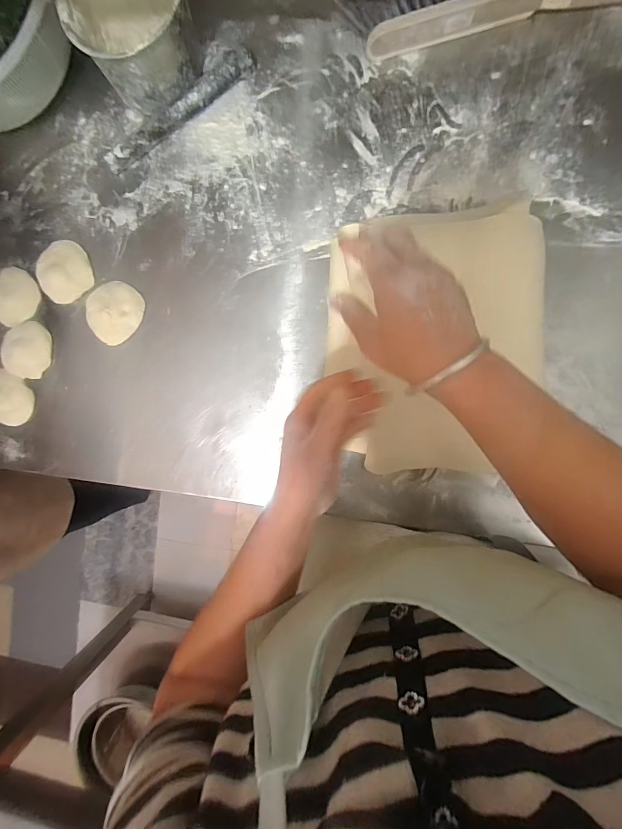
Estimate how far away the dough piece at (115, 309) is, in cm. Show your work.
Edge pixels: (115, 281), (115, 346)
Real size ≈ 9.8 cm
Apparent size = 346 − 281 = 65 px
Focal length ≈ 370 px
Distance = focal length × real size ÷ apparent size = 370 × 9.8 ÷ 65 = 55.8 cm
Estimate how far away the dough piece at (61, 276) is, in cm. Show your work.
Edge pixels: (64, 240), (64, 305)
Real size ≈ 10.0 cm
Apparent size = 305 − 240 = 65 px
Distance = focal length × real size ÷ apparent size = 370 × 10.0 ÷ 65 = 56.9 cm
